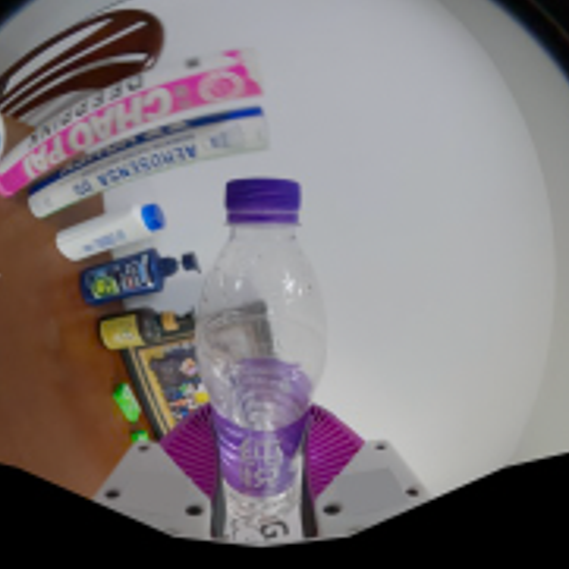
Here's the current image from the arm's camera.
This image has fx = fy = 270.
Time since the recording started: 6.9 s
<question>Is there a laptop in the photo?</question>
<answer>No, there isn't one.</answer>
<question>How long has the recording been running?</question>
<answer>6.9 seconds</answer>
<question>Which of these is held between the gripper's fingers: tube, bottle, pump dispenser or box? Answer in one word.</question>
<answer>Bottle</answer>
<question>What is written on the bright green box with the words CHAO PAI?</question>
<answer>The box with the words CHAO PAI is pink and white, not bright green.</answer>
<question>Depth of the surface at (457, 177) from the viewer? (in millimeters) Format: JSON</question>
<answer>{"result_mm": 655}</answer>
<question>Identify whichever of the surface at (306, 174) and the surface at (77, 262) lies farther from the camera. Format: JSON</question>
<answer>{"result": "surface at (306, 174)"}</answer>
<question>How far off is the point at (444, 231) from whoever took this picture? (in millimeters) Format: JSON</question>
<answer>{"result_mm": 672}</answer>
